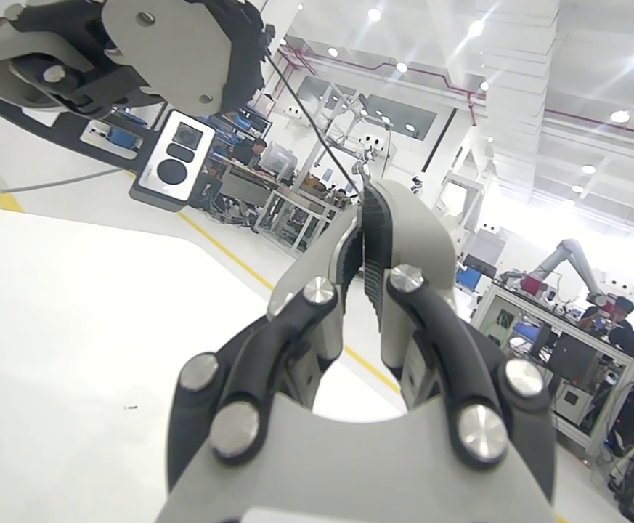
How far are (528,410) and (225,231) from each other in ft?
12.533

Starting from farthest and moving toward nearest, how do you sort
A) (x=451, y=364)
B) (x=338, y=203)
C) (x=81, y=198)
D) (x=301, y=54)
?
(x=301, y=54)
(x=338, y=203)
(x=81, y=198)
(x=451, y=364)

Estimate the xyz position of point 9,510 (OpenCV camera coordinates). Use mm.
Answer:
(-201, 160, 281)

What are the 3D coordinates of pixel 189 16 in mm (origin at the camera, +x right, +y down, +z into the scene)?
(-48, -92, 113)

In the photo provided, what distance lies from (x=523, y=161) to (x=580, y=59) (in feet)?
7.667

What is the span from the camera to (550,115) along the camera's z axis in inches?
204.21

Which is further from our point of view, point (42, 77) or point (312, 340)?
point (42, 77)

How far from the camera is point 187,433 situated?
7.4 cm

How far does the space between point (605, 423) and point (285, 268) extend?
295.5 cm

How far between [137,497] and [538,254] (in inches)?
293.43

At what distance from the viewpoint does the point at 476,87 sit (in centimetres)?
578.7

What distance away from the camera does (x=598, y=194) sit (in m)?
5.792

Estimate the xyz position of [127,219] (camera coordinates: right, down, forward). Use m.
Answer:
(-1.455, -0.364, 2.733)

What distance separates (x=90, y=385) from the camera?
1.301ft

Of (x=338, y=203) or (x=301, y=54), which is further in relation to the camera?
(x=301, y=54)

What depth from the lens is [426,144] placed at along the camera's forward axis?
7.052m

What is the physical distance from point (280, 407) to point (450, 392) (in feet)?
0.110

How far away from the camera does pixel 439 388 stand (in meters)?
0.073

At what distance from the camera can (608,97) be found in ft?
14.023

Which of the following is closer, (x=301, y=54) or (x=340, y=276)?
(x=340, y=276)

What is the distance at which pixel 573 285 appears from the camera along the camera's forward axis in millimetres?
3443

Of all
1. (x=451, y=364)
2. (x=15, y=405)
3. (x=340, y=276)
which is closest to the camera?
(x=451, y=364)

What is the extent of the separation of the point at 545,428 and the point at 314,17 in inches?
310.00
